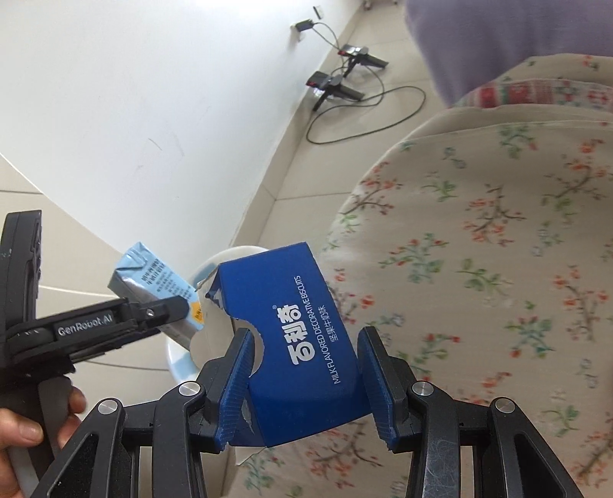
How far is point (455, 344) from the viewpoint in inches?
6.52

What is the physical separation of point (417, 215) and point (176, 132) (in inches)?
22.25

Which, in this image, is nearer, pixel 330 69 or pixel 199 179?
pixel 199 179

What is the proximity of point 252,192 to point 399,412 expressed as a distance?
0.775 meters

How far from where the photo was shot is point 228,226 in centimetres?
70.4

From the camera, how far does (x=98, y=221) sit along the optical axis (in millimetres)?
393

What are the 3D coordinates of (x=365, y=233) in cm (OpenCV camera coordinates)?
(5.2, -2.1, 24.2)

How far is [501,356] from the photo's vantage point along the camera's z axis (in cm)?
14.5

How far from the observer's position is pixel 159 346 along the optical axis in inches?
15.68

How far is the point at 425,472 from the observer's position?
4.3 centimetres

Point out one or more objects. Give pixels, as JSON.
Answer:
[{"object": "dark blue biscuit box", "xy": [307, 337]}]

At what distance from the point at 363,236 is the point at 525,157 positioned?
159mm

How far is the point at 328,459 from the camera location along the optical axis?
0.159 metres

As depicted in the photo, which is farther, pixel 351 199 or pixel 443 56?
pixel 351 199

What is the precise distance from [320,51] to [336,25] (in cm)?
55.7

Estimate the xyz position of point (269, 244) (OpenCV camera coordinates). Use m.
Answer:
(-0.110, -0.035, 0.777)

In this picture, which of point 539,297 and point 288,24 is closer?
point 539,297

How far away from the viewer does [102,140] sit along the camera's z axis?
379mm
